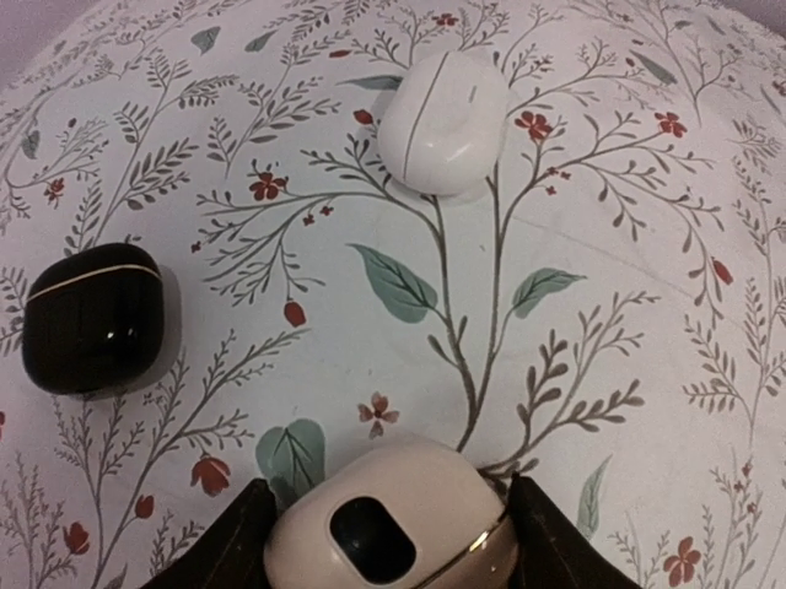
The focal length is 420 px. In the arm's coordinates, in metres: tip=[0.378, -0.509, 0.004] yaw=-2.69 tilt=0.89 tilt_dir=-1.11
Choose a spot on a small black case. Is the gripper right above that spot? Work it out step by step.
Small black case: pixel (93, 312)
Spot straight below the gripper: (391, 500)
Gap right in the picture ~ -0.083 m
Gap up in the picture ~ 0.042 m
Picture right, in the arm's axes = (cos(yaw), sin(yaw)) = (cos(-2.69), sin(-2.69)) = (-0.900, -0.436)
Picture up, in the arm's axes = (-sin(yaw), cos(yaw)) = (0.436, -0.900)
Move = gap right * picture right + gap up * picture up = -0.083 * (-0.900, -0.436) + 0.042 * (0.436, -0.900) = (0.093, -0.002) m
Target = tip + move = (0.378, -0.509) + (0.093, -0.002) = (0.471, -0.511) m
Length of the move = sqrt(0.093**2 + (-0.002)**2) = 0.093 m
Lined up (within 0.02 m)? 0.093 >= 0.02, so no
